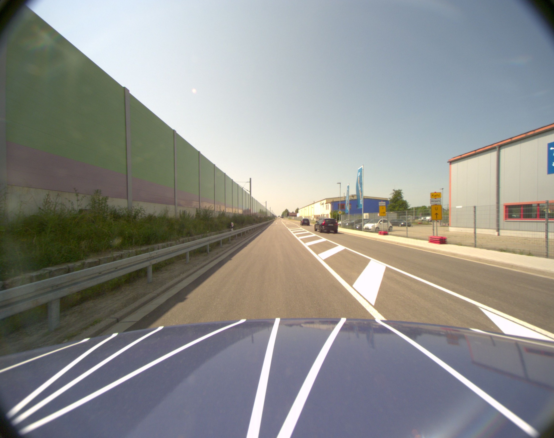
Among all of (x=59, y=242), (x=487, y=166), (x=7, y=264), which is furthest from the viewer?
(x=487, y=166)

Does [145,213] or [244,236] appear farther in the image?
[244,236]

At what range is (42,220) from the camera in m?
5.01

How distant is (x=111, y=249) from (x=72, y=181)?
7.84ft

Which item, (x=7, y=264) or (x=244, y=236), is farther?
(x=244, y=236)

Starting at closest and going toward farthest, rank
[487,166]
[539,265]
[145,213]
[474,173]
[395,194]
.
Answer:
1. [539,265]
2. [145,213]
3. [487,166]
4. [474,173]
5. [395,194]

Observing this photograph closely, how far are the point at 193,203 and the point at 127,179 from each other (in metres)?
6.48

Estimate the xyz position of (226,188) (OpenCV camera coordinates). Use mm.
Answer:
(-6190, -3970, 23546)

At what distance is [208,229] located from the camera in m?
14.3

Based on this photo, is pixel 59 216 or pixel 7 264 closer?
pixel 7 264

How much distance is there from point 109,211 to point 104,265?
3.06 m

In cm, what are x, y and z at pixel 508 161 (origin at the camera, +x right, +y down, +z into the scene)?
(1799, -468, 1517)

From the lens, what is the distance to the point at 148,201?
9352 mm

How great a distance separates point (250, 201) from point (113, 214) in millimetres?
36524

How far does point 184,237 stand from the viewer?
33.7 ft

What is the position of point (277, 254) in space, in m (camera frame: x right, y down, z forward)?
(-0.02, 1.53, 9.08)

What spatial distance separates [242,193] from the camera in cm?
3387

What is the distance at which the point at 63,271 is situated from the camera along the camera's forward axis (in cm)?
437

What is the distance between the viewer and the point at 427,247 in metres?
10.6

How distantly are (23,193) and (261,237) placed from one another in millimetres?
13923

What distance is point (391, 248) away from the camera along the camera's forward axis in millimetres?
10941

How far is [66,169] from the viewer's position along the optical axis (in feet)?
18.9

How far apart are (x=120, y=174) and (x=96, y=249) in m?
3.61
